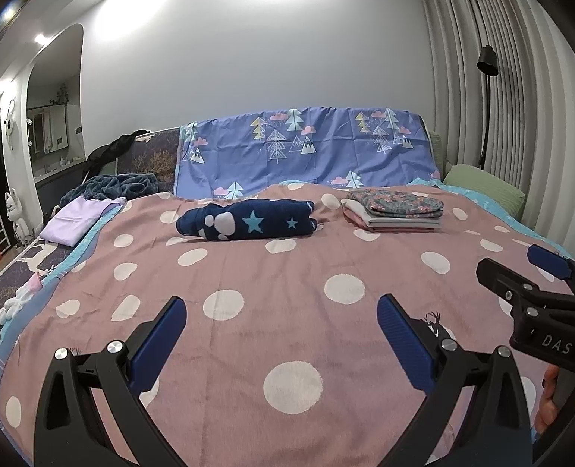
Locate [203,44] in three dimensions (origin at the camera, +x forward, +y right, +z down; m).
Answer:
(1.033, -0.539, -1.221)

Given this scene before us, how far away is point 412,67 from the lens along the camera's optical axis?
3.749 feet

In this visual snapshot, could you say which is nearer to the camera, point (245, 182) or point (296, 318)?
point (296, 318)

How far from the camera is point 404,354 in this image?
0.078 m

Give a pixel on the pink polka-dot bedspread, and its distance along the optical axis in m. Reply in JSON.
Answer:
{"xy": [279, 295], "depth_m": 0.371}

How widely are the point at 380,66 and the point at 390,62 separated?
98 mm

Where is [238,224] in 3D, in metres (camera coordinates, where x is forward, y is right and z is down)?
(0.577, -0.124, -0.022)

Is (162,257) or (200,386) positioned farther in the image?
(162,257)

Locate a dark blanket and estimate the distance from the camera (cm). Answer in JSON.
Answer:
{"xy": [115, 183], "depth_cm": 95.9}

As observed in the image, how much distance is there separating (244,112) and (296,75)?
0.399 meters

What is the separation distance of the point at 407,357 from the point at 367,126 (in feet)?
4.415

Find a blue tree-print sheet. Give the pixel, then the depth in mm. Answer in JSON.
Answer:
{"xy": [305, 152], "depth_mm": 1160}

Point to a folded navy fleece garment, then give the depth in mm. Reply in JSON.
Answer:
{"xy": [245, 223], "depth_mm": 573}

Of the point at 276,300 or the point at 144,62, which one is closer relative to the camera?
the point at 276,300

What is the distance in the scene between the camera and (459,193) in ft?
2.616

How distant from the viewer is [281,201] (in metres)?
0.587

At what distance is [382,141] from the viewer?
45.77 inches

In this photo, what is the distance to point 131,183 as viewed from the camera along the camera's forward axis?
99.1cm

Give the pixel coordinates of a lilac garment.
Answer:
(79, 219)

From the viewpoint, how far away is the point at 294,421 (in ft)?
0.601

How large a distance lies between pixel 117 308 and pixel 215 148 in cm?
101.9

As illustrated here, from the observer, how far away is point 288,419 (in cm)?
18.6
